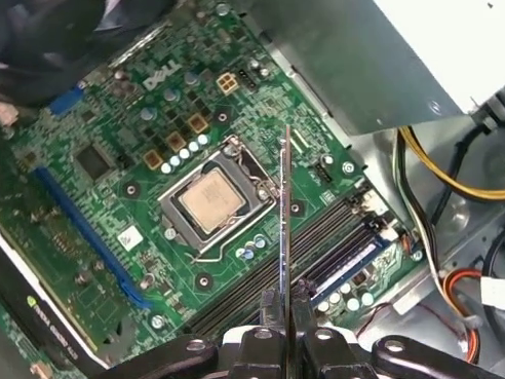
### Determine the physical width of the processor socket. Use meters.
Roughly 0.07 meters.

### Estimate depth: the processor socket. Use meters.
Approximately 0.26 meters.

